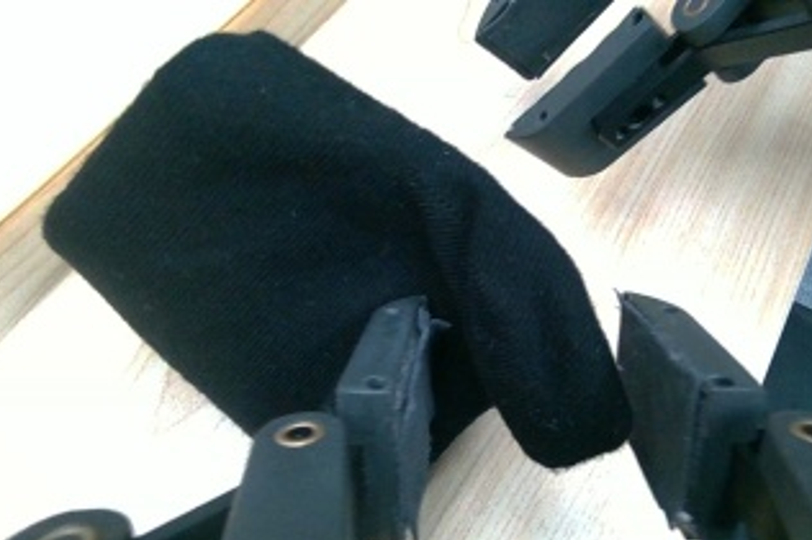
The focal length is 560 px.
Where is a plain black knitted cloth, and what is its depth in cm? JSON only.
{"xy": [307, 243], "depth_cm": 11.2}
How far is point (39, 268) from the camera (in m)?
0.145
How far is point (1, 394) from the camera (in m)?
0.133
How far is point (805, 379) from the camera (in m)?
0.228
